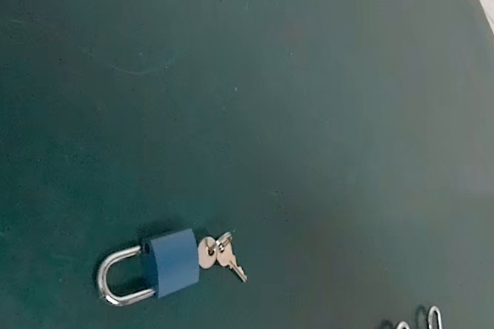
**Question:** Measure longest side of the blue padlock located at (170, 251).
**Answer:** 4.6cm.

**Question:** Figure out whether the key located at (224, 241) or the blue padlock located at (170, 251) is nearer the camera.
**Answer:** The blue padlock.

